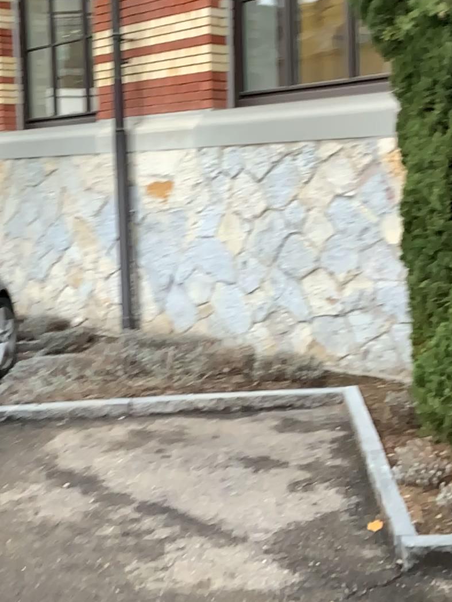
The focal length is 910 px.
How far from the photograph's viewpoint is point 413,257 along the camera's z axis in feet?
12.4

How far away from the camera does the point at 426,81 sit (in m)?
3.47

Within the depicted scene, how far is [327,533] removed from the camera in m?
3.68

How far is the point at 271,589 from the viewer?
3.26m

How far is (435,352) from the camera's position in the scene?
3696 mm

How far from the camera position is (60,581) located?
3.43 m

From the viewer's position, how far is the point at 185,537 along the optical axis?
375cm

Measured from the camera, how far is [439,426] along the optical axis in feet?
12.5
